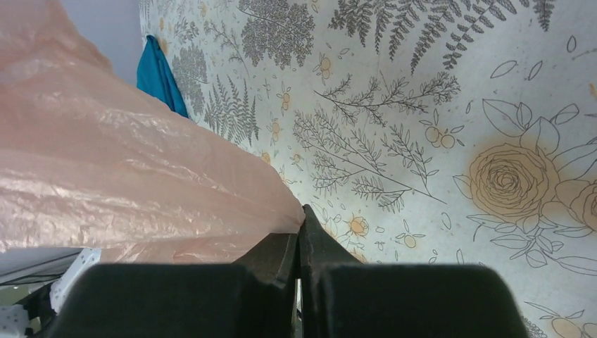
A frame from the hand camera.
Query: Report the depth difference of the point at (294, 58) with respect to the bag at (106, 177). No need to be exact. Reply in plain English.
Result: Looks like 14 cm.
Query: Range to the point at (100, 39)? No need to be exact. Reply in plain English.
Result: 64 cm.
Query: Give the depth of the point at (464, 79) relative to the camera. No need to be exact. Reply in plain English.
Result: 16 cm or so.
Query: How far back from the lens is the point at (422, 71)? No need to be exact. Reply in plain English.
Result: Maybe 18 cm.
Query: Which is nearer to the camera, would you say: the point at (108, 95) or the point at (64, 265)? Reply in plain English.
Result: Looks like the point at (108, 95).
Query: Work out how far the point at (151, 213) is from the camera's viewpoint. No need to be exact. Reply in plain English.
Result: That's 13 cm.
Query: Say how far the bag at (106, 177) is from the point at (464, 79). No need to be exact. Reply in plain English.
Result: Somewhere around 19 cm.
Query: Distance from the point at (108, 95) to the point at (294, 58)? No need to be exact. Reply in plain English.
Result: 17 cm or so.
